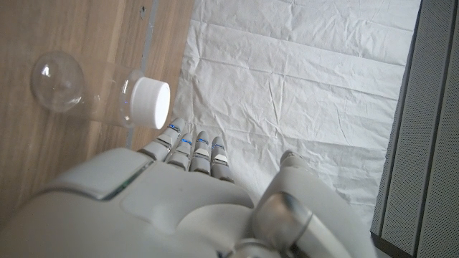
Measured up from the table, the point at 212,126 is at 134 millimeters.
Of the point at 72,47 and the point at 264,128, the point at 72,47 is lower.
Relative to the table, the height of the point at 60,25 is 0 millimeters.
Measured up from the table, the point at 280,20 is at 293 millimeters.
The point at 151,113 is 76 millimeters above the table.
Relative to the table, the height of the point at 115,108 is 51 millimeters.
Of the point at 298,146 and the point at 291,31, the point at 291,31 is lower.
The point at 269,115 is 319 millimeters above the table.
